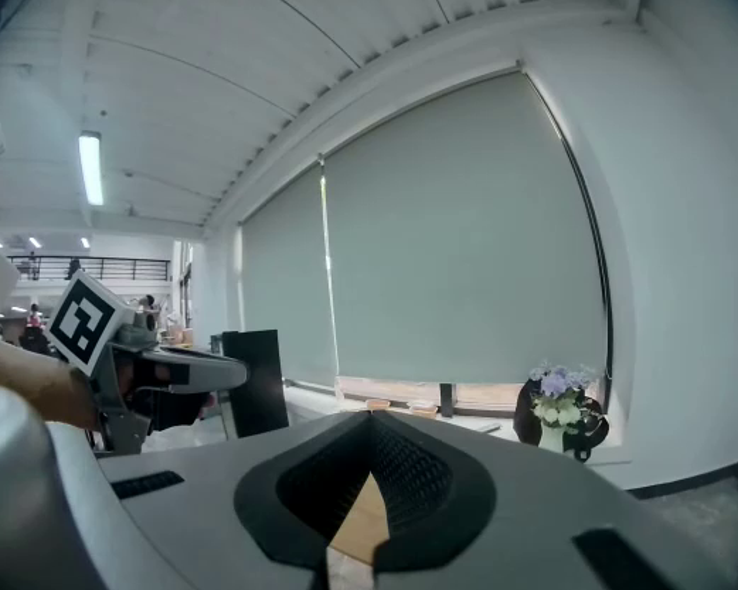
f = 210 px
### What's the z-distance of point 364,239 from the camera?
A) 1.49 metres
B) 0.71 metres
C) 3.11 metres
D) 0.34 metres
A

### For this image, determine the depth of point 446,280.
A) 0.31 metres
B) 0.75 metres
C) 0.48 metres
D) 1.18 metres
D

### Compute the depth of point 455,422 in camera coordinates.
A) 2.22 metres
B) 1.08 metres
B

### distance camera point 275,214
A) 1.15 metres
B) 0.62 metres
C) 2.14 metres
C

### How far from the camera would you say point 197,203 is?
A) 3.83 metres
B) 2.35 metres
B

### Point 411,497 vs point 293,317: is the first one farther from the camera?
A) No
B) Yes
A

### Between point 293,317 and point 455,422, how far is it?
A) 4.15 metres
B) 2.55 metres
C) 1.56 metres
C

